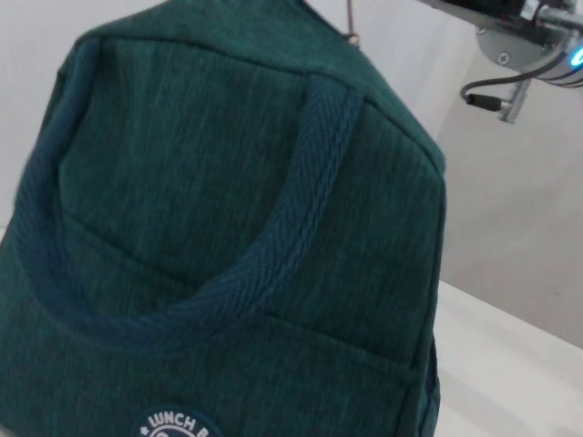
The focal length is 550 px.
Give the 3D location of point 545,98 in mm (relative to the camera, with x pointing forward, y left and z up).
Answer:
(1525, -705, 334)

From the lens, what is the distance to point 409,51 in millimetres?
1062

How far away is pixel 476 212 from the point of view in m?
1.643

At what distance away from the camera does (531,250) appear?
1.626m

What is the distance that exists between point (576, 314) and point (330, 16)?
1311 millimetres

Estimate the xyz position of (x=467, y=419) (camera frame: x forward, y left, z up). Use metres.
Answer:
(0.446, -0.145, -0.158)

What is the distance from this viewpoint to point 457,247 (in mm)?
1681

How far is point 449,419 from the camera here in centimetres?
43.4

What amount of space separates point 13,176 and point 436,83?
110.8cm

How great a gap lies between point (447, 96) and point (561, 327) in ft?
2.525

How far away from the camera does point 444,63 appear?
51.91 inches

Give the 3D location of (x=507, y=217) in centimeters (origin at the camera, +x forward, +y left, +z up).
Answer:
(162.1, -64.4, 1.2)

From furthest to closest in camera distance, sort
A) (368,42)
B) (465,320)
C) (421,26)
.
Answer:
(421,26) → (368,42) → (465,320)

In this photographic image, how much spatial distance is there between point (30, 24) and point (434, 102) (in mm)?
1162

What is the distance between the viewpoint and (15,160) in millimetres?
423

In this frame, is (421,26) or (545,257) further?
(545,257)

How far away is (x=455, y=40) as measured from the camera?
4.253ft

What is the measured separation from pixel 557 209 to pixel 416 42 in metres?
0.787

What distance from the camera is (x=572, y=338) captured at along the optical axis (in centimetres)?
165.3

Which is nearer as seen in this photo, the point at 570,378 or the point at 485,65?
the point at 570,378

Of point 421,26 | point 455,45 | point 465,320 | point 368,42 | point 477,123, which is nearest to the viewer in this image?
point 465,320

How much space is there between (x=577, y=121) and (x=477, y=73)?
29.5 centimetres
